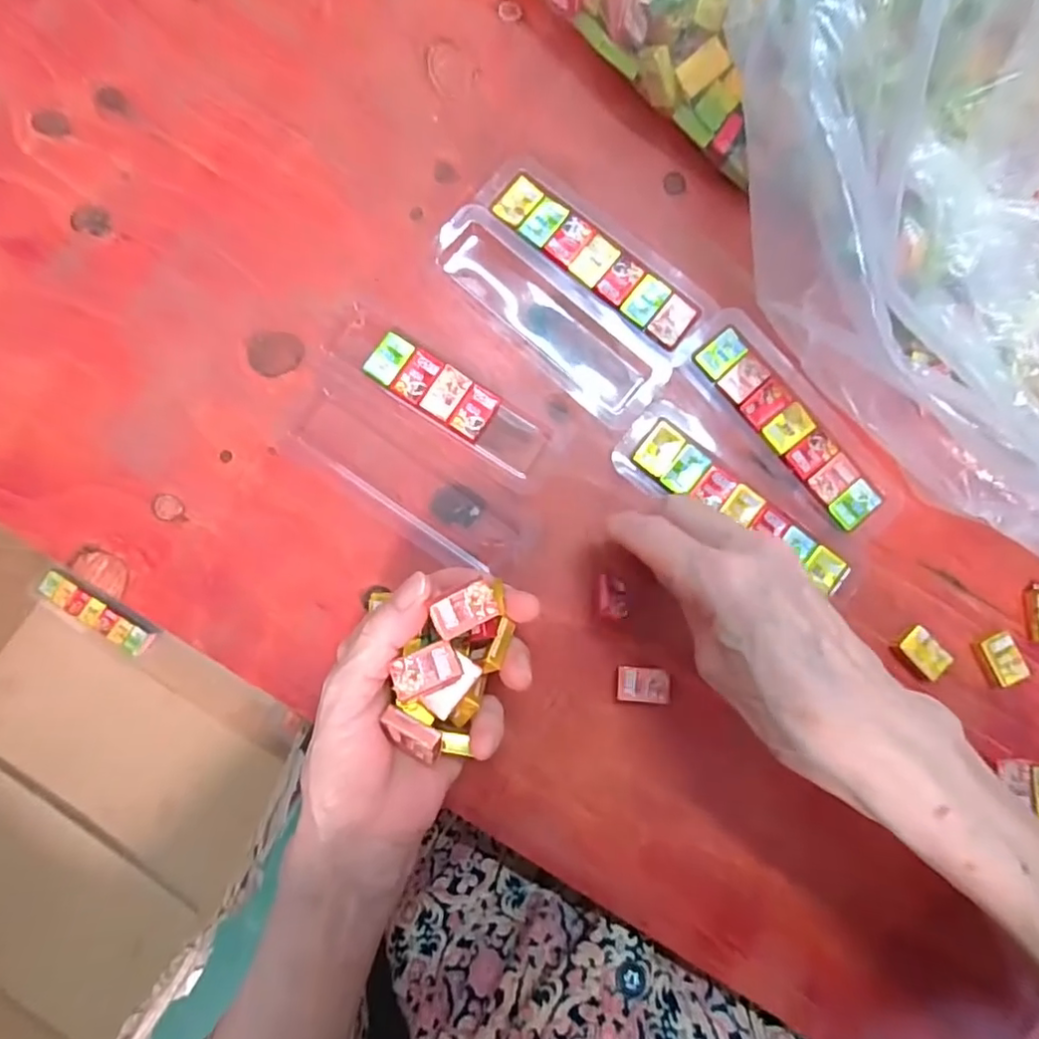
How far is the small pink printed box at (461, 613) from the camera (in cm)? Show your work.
Edges: (434, 627), (501, 591)
Actual size ≈ 3.0 cm
Size in the image = √((501 - 434)² + (627 - 591)²) = 76 px
Focal length ≈ 590 px
Depth = focal length × actual size / size in the image = 590 × 3.0 / 76 = 23.3 cm
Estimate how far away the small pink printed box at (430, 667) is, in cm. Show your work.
Edges: (392, 685), (458, 657)
Actual size ≈ 2.8 cm
Size in the image = √((458 - 392)² + (685 - 657)²) = 72 px
Depth = focal length × actual size / size in the image = 590 × 2.8 / 72 = 22.9 cm
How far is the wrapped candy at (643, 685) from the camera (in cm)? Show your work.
Edges: (616, 685), (670, 685)
Actual size ≈ 2.7 cm
Size in the image = 670 - 616 = 54 px
Depth = focal length × actual size / size in the image = 590 × 2.7 / 54 = 29.5 cm
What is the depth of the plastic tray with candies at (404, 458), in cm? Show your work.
Edges: (316, 379), (542, 531)
Actual size ≈ 13.7 cm
Size in the image = √((542 - 316)² + (531 - 379)²) = 272 px
Depth = focal length × actual size / size in the image = 590 × 13.7 / 272 = 29.7 cm
